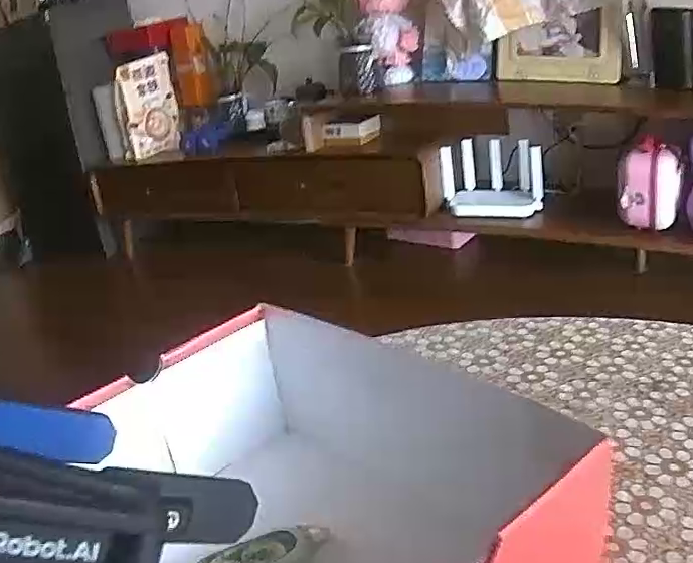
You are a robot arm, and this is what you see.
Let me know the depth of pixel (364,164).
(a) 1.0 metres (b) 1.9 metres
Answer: b
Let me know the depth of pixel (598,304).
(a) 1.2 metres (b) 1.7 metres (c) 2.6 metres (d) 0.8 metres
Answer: b
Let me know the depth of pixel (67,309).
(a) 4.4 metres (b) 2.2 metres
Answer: b
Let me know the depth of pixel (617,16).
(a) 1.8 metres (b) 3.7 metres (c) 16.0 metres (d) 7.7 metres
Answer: a
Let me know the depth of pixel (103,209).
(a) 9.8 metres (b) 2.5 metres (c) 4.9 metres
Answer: b
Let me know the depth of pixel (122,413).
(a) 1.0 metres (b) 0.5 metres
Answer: b
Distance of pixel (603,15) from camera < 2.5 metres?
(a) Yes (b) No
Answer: a
